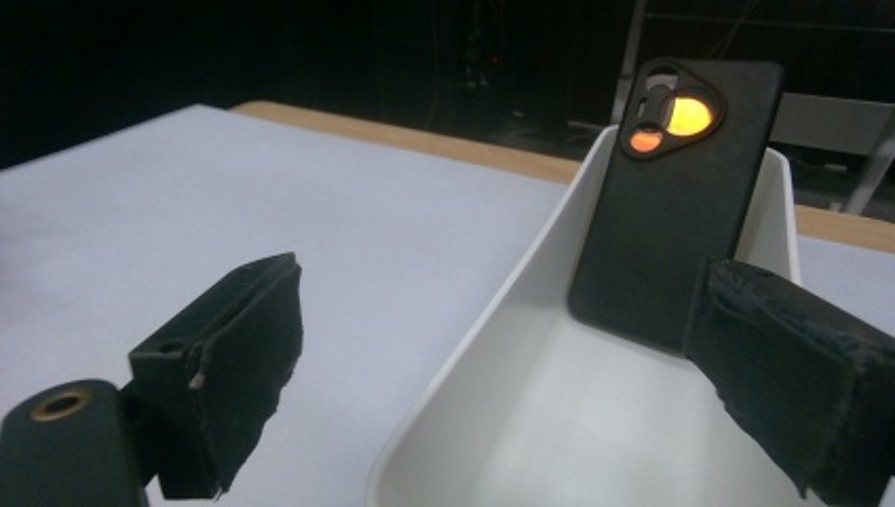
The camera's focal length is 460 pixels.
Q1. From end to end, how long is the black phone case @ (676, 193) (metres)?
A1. 0.159

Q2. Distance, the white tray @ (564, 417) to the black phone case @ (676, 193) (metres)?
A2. 0.134

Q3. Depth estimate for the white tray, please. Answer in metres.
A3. 0.225

